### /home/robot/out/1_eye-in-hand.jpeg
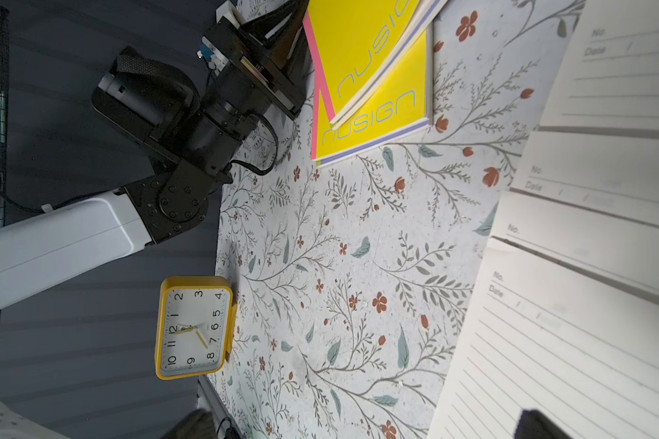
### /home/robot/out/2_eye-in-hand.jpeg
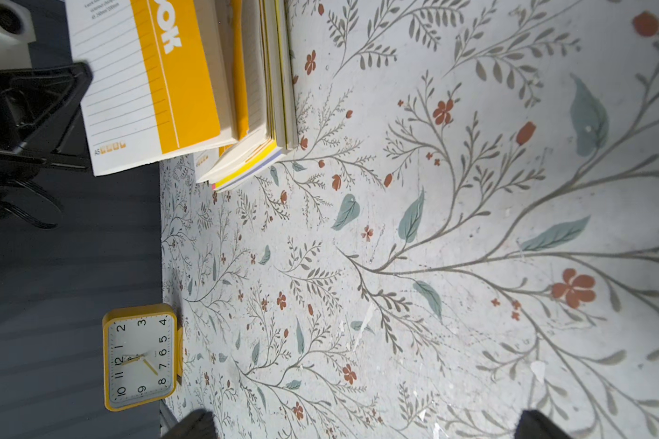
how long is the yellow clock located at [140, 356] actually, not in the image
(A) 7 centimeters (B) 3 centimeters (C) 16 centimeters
(C) 16 centimeters
